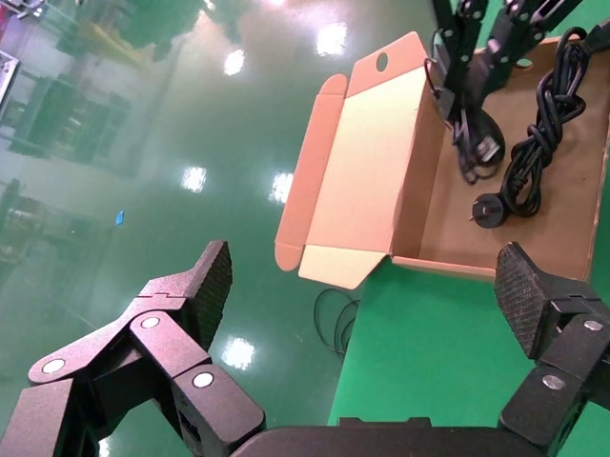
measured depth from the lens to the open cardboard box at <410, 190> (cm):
45.8
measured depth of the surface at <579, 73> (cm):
36.0
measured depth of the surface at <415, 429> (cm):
7.3
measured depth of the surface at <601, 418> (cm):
32.2
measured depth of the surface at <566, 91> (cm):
36.1
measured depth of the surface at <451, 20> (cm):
32.7
